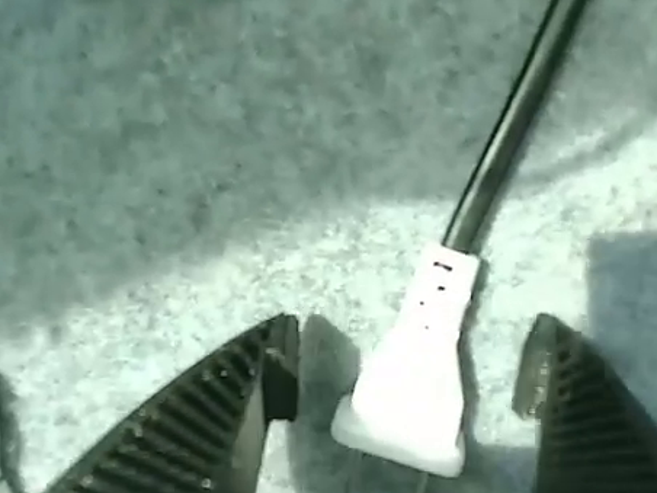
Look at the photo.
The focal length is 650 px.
How far does the camera sit from the white plug near (413, 397)?
a: 12.3 cm b: 7.4 cm c: 4.4 cm d: 2.7 cm
Answer: a
Check whether the distance from the camera to the spot at (101, 151) exceeds 30 cm.
a: No b: Yes
Answer: a
Determine the distance from the spot at (172, 272) to the white plug near (413, 397).
a: 2.8 cm b: 5.3 cm
Answer: b
Estimate the distance that separates the spot at (230, 310) and the spot at (551, 239).
a: 11.9 cm b: 3.3 cm c: 1.7 cm d: 6.3 cm
Answer: d
What's the distance from my viewpoint to the spot at (406, 441)?
a: 21.9 cm b: 12.4 cm
Answer: b
